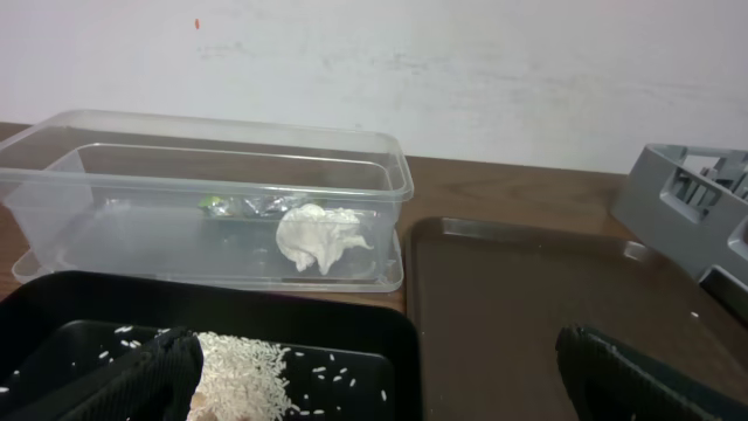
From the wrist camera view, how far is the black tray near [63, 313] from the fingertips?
29.6 cm

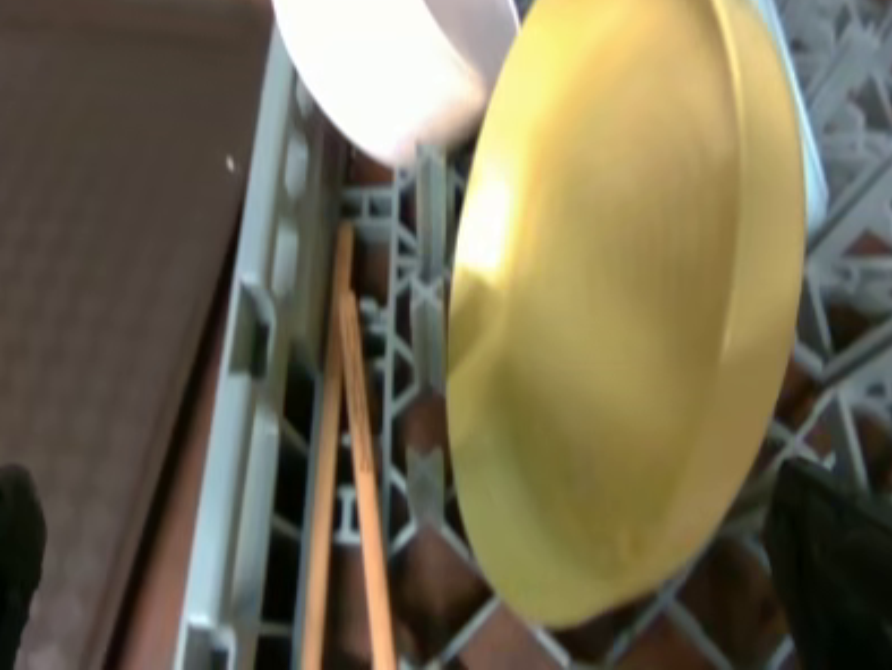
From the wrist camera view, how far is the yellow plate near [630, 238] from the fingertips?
14.4 cm

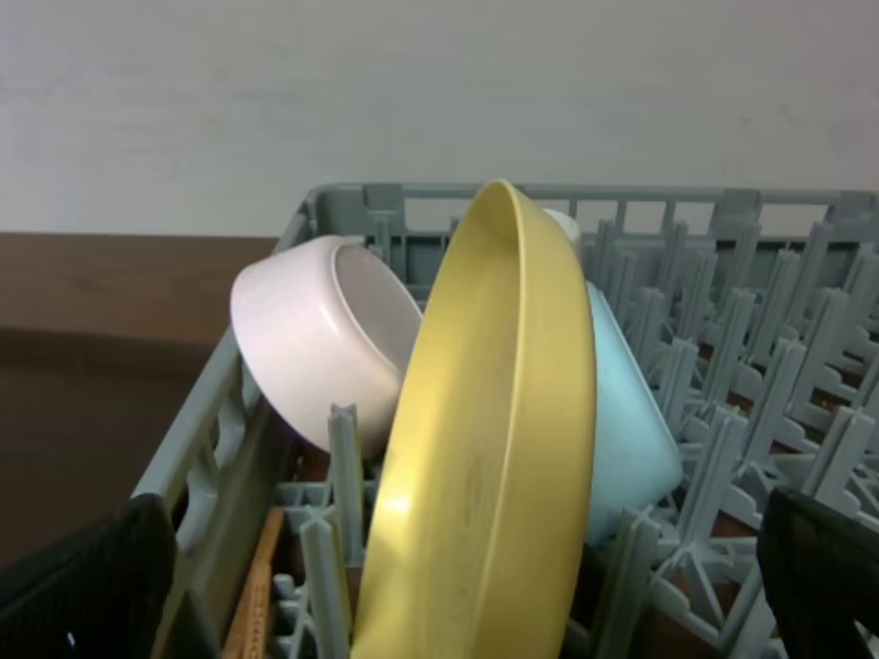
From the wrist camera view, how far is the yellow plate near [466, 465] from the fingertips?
13.4 cm

